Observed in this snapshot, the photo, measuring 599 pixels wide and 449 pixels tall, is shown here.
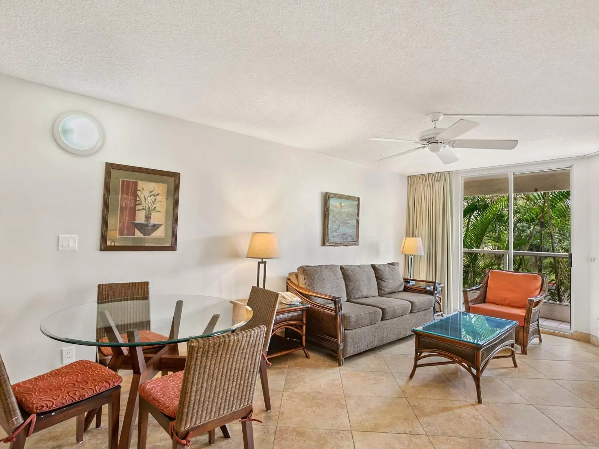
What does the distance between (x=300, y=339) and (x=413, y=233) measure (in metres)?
3.06

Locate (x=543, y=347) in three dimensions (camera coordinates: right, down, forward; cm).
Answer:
(287, 144, 400)

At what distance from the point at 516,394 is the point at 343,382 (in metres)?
1.39

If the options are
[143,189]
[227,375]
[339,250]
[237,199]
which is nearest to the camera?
[227,375]

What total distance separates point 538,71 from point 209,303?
109 inches

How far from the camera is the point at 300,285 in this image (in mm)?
3928

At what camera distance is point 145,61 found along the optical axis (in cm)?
223

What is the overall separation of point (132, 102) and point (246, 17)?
1.67 metres

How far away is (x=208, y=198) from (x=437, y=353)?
2.61 m

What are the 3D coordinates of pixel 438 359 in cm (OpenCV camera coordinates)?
(143, 140, 350)

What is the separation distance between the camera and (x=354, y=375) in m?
3.10

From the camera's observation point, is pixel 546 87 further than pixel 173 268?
No

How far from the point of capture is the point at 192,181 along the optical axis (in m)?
3.41

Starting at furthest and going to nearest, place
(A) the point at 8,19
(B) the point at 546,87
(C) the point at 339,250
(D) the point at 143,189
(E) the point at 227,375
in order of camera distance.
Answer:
(C) the point at 339,250
(D) the point at 143,189
(B) the point at 546,87
(A) the point at 8,19
(E) the point at 227,375

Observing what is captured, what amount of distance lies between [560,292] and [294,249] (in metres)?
3.74

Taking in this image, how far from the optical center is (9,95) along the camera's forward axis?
2484mm

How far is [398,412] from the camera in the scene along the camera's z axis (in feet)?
8.03

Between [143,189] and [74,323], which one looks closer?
[74,323]

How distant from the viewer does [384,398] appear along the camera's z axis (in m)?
2.66

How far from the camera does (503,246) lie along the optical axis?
5137 millimetres

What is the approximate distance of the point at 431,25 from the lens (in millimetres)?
1794

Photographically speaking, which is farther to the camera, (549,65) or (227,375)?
(549,65)

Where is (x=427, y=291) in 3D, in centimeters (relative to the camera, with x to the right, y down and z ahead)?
(172, 91, 458)
